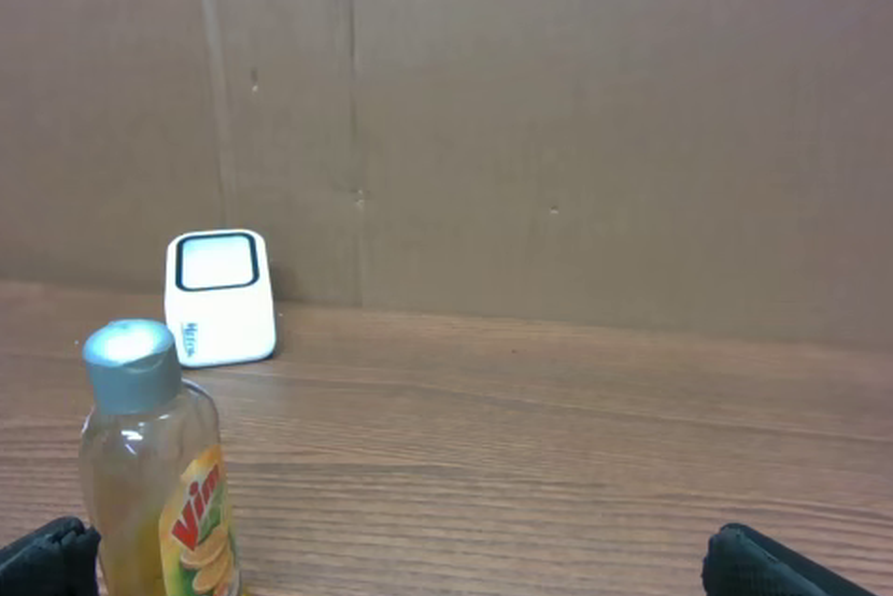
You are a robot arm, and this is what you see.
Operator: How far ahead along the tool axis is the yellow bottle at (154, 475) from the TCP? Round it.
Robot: roughly 11 centimetres
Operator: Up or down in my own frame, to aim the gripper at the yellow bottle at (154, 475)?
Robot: down
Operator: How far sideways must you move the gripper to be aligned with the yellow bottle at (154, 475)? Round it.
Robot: 10 centimetres left
